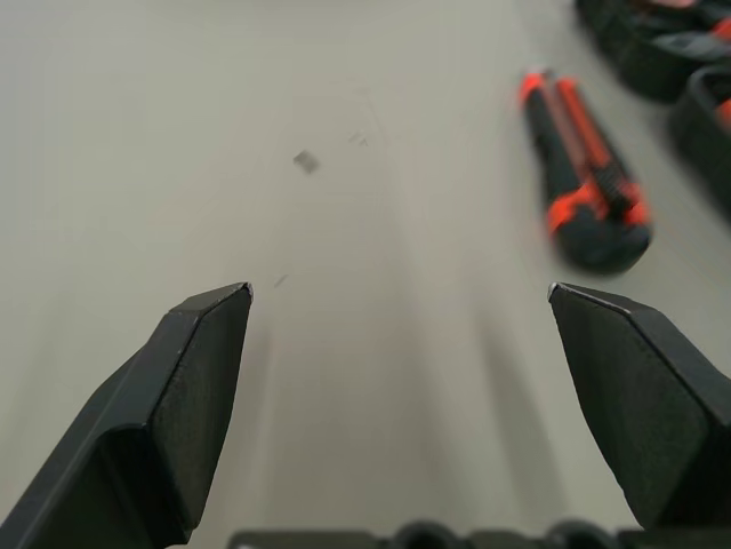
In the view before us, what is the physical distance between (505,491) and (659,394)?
0.068 metres

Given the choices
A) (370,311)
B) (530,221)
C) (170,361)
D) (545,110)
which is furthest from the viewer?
(545,110)

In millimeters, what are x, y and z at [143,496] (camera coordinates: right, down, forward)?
(-31, 31, 62)

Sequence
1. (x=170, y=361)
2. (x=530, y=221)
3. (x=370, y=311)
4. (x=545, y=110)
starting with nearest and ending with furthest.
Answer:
(x=170, y=361) → (x=370, y=311) → (x=530, y=221) → (x=545, y=110)

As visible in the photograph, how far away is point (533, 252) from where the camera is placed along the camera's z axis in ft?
0.544

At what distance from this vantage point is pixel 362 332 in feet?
0.475

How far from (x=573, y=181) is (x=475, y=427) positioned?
103 millimetres

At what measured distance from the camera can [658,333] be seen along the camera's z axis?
7.0cm

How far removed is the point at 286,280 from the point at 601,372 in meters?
0.102

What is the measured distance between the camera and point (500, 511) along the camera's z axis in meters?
0.117

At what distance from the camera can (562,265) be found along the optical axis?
6.42 inches

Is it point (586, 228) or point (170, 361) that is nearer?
point (170, 361)

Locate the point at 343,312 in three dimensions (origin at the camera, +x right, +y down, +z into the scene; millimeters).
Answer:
(-7, 12, 148)

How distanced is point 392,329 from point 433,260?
0.033 metres

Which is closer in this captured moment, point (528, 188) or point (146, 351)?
point (146, 351)

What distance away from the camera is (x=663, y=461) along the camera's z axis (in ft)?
0.213

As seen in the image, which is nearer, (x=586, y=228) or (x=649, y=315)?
(x=649, y=315)

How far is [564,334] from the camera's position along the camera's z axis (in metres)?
0.097

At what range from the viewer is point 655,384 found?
0.219 ft

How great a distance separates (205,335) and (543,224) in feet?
0.460

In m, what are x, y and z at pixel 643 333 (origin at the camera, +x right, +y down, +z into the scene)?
(0.044, 0.009, 0.071)

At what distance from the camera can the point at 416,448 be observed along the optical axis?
0.125m

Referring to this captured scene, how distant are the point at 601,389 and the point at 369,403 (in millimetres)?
67
